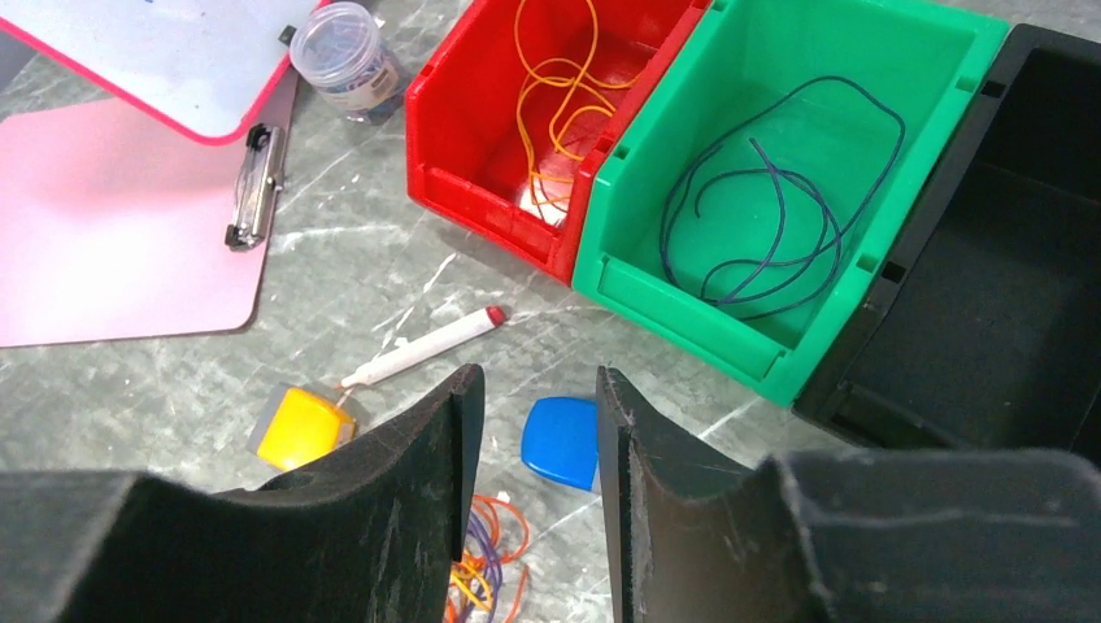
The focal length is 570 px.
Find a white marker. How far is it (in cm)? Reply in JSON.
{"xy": [483, 321], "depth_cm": 32.4}
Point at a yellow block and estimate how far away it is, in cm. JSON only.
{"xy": [304, 427], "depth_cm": 31.8}
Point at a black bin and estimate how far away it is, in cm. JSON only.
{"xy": [961, 364], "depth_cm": 26.7}
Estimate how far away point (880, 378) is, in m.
0.274
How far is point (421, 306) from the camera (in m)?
0.348
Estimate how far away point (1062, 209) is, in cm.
27.6
